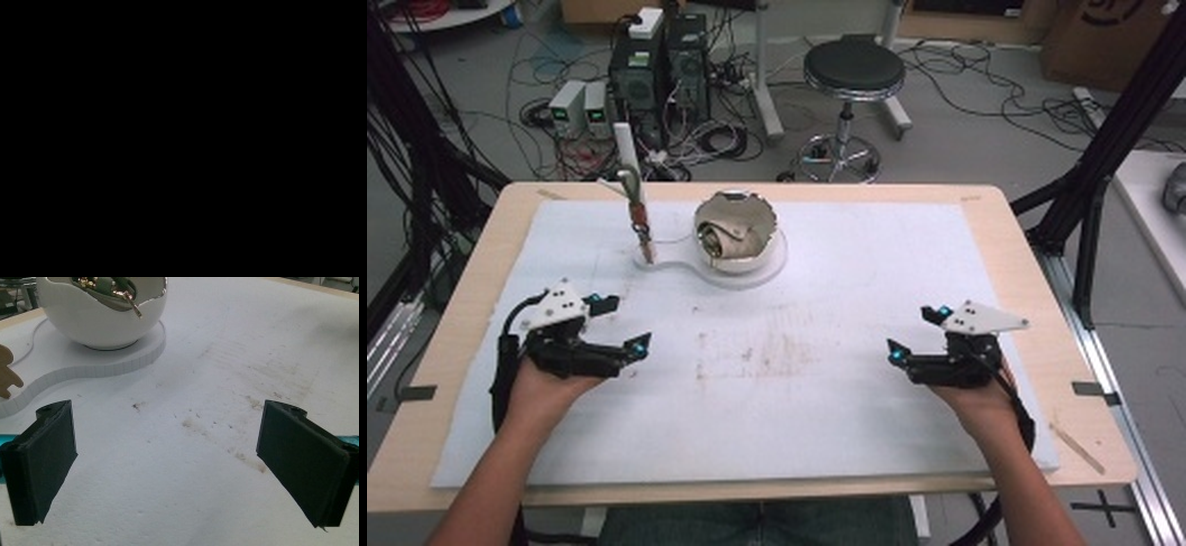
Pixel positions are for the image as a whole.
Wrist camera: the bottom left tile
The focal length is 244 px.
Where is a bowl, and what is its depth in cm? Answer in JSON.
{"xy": [100, 315], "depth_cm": 22.2}
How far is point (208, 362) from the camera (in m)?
0.288
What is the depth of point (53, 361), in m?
0.260
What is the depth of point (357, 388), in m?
0.259
